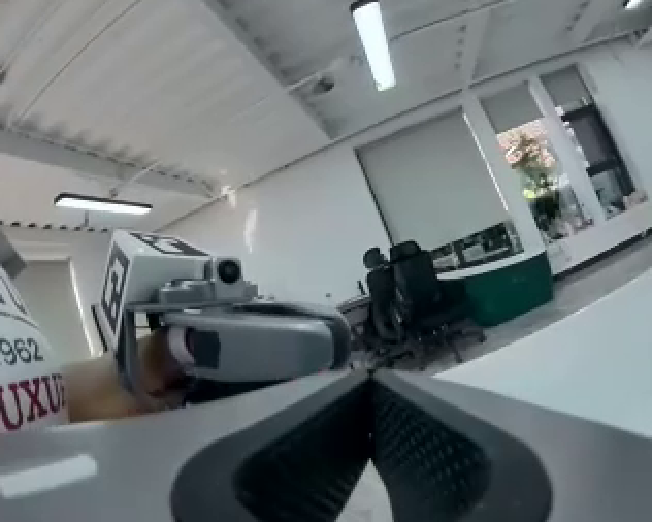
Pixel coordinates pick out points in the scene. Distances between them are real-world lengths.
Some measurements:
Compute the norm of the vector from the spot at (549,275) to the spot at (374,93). 9.3 feet
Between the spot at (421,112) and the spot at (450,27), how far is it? 4.5 feet
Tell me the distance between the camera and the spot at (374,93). 10.6 feet
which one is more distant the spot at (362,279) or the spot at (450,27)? the spot at (362,279)
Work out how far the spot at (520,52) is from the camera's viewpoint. 9.6 feet
